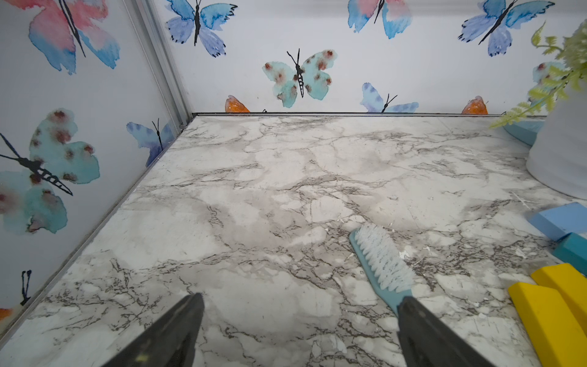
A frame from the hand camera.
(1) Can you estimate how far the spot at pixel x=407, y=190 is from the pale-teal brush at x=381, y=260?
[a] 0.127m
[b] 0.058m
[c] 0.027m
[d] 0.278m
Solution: a
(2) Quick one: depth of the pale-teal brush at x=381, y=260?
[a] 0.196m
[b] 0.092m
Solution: a
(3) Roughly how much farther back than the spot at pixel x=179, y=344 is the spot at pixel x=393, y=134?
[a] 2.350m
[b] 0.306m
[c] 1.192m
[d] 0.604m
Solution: b
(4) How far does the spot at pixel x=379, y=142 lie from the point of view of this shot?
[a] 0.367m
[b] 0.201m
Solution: a
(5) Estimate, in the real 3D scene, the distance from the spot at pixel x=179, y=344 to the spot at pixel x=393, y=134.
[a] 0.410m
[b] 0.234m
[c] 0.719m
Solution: a
